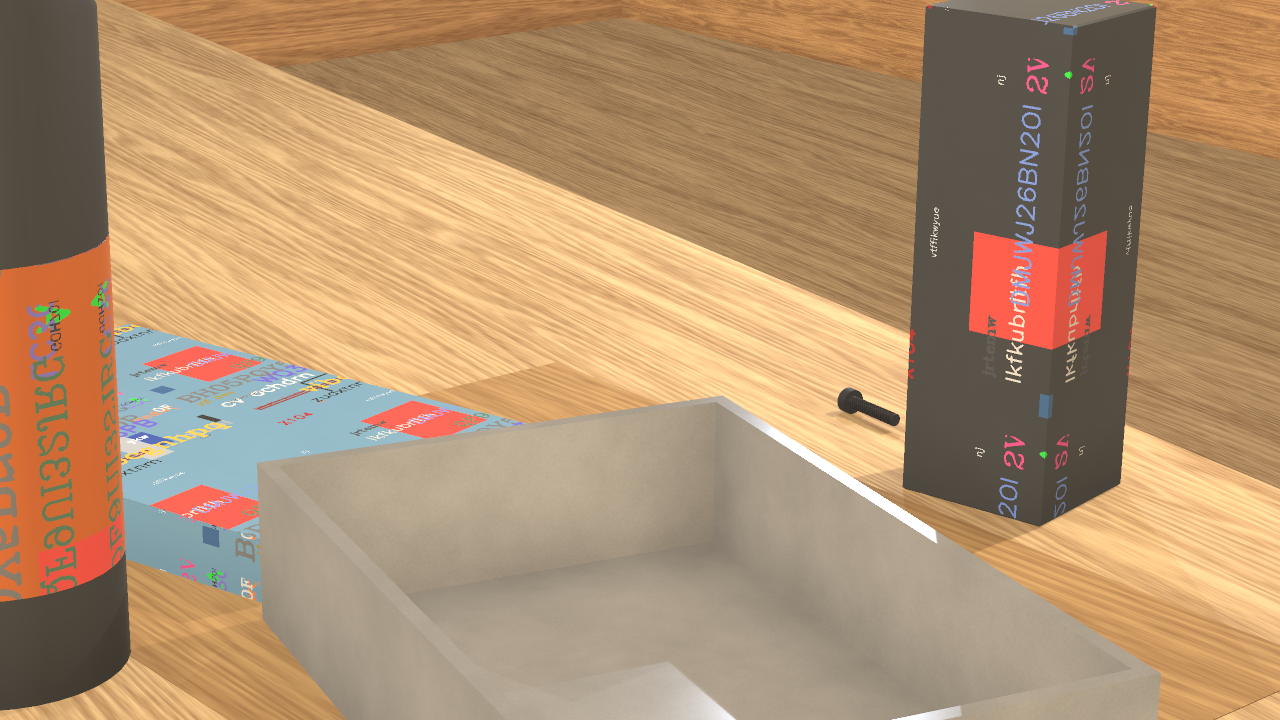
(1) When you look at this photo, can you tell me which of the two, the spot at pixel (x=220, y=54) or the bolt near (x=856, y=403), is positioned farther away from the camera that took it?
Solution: The spot at pixel (x=220, y=54).
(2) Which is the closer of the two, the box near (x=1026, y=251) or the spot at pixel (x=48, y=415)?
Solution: The spot at pixel (x=48, y=415).
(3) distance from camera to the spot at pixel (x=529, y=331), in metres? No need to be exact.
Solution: 1.3 metres.
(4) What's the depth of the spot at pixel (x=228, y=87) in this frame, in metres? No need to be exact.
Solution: 1.8 metres.
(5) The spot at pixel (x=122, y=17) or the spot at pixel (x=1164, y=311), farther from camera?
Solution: The spot at pixel (x=1164, y=311).
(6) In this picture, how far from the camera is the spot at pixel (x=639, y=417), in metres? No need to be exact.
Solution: 1.0 metres.
